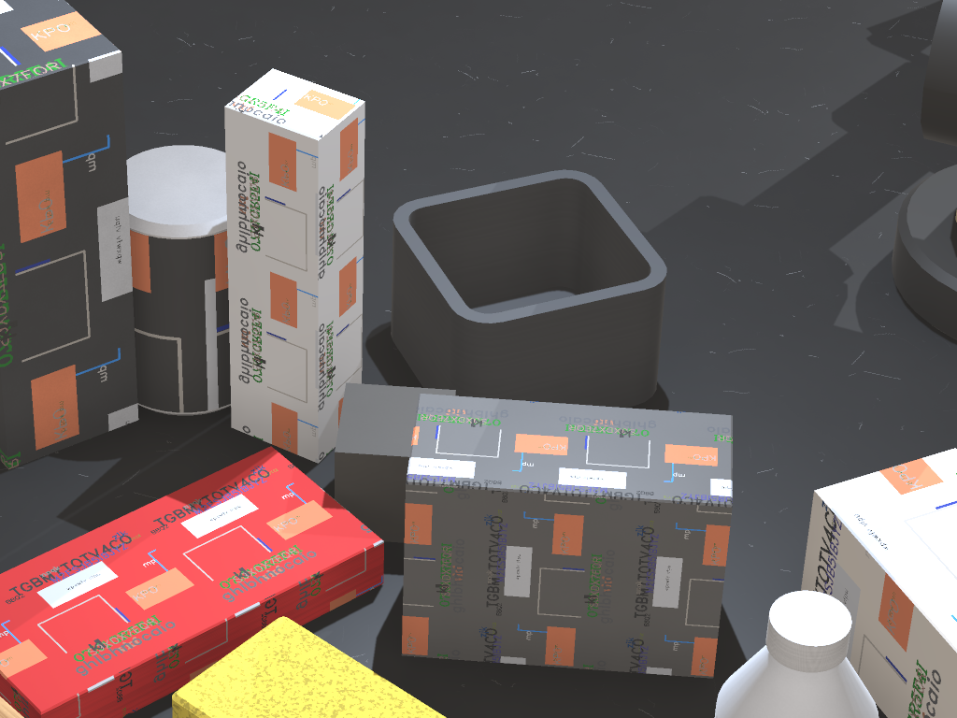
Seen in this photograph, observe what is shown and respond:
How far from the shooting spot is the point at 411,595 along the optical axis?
1.259 meters

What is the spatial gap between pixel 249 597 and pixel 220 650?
0.083 feet

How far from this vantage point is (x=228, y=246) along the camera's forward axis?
1337 millimetres

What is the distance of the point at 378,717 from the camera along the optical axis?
1.209m

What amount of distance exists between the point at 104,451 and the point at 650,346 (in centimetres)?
26.2

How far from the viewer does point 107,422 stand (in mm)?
1392

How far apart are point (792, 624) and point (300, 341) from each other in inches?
13.76

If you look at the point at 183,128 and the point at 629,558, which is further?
the point at 183,128

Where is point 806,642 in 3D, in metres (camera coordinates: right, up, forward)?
(0.118, -0.102, 1.066)

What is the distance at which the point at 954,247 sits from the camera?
1480 millimetres

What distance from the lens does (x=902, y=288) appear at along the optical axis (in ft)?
4.910

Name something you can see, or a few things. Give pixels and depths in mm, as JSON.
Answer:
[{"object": "bin", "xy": [521, 267], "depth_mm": 1480}]

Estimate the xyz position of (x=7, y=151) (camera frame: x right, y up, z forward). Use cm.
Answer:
(-20.2, 8.9, 127.2)

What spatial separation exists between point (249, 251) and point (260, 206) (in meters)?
0.028

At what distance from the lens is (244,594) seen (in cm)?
127.0

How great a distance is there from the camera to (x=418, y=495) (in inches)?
48.23

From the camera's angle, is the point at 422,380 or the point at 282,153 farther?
the point at 422,380
